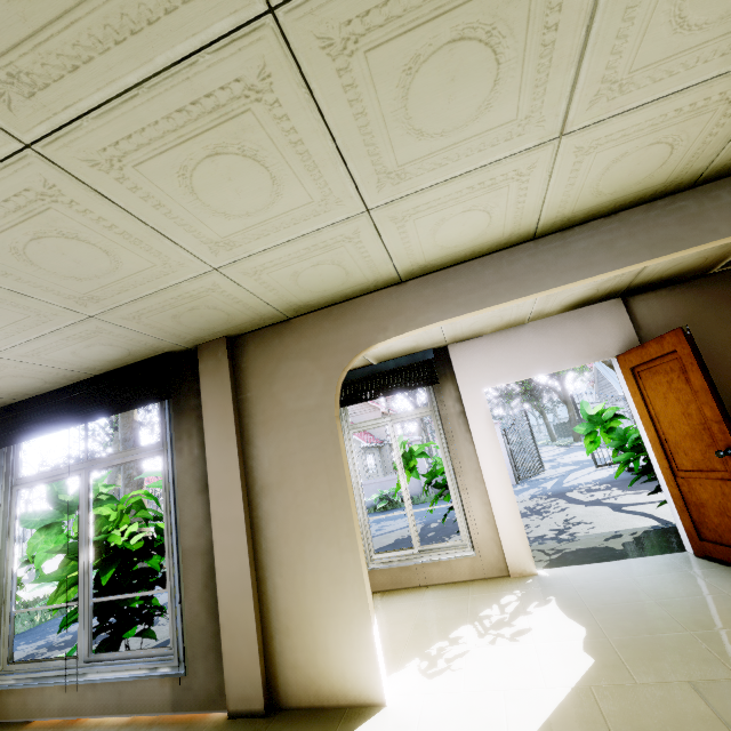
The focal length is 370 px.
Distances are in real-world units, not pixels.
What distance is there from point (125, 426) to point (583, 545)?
41.2 feet

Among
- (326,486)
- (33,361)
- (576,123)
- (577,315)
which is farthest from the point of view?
(577,315)

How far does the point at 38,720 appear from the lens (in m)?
3.07

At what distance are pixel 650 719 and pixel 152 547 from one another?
462 centimetres

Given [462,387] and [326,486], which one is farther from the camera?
[462,387]

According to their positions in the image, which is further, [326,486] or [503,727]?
[326,486]

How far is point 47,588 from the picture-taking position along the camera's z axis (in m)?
10.3

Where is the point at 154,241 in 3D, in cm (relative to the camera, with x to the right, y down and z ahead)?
(-110, -65, 191)

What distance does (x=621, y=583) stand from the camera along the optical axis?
11.0ft

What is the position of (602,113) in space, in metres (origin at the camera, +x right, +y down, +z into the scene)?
(1.10, -1.17, 1.69)

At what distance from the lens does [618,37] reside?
4.47 feet

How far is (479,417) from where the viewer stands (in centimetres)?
448

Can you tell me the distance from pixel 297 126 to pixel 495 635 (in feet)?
12.0

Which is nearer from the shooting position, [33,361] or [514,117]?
[514,117]

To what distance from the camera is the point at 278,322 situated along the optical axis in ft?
10.3

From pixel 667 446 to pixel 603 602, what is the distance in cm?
169

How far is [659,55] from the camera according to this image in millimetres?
1468

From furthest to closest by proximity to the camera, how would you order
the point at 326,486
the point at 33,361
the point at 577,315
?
the point at 577,315 → the point at 33,361 → the point at 326,486

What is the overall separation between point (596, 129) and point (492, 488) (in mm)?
3613

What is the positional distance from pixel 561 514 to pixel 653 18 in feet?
28.4

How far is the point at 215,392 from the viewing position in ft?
10.2

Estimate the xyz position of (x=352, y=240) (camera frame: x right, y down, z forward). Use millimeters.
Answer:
(-81, -768, 2244)

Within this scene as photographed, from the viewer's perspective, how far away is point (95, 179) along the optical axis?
1499mm
